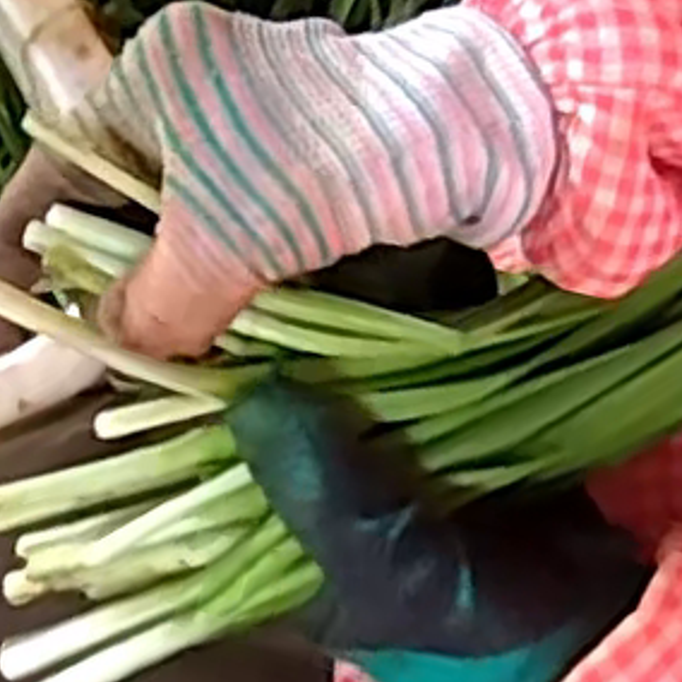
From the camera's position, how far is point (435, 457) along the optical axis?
358mm

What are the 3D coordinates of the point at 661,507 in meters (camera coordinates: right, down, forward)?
(0.095, 0.049, 0.430)

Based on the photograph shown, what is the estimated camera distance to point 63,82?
1.521 ft

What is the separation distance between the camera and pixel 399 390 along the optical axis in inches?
13.93

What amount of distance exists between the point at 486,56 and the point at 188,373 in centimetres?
10.4

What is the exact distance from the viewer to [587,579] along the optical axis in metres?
0.361

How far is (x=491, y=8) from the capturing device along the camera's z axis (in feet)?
1.146

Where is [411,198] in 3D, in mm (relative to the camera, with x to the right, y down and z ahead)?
(16, -33, 328)

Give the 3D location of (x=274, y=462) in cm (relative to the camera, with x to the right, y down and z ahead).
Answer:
(-1.6, 2.8, 33.8)

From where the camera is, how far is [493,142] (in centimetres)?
33.0

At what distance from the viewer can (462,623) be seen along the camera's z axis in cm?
34.1

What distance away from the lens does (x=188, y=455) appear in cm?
36.1

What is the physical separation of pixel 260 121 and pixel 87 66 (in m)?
0.166

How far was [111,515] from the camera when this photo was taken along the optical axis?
14.49 inches
